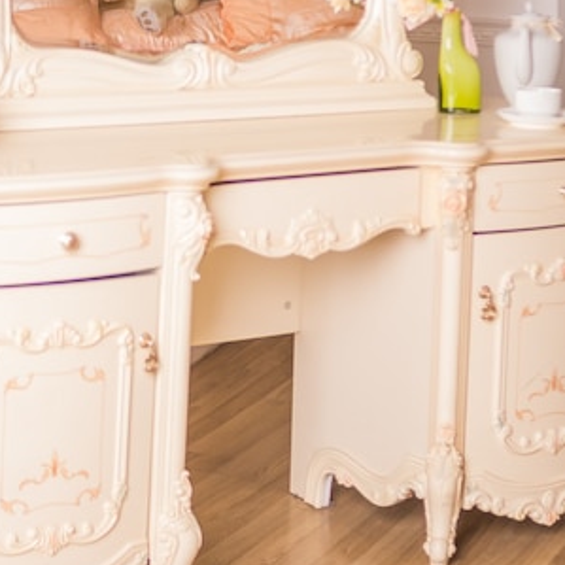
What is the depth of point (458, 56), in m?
3.447
